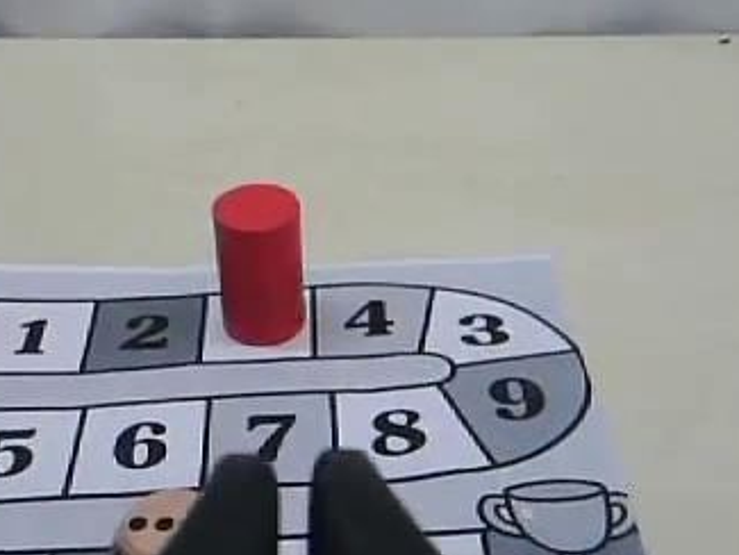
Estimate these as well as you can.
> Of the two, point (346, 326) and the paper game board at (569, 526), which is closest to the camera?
paper game board at (569, 526)
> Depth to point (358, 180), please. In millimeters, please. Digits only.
544
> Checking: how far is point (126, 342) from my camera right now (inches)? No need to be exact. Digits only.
17
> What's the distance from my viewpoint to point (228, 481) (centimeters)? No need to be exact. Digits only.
11
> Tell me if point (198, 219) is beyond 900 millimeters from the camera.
no
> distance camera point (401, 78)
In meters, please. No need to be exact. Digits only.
0.63
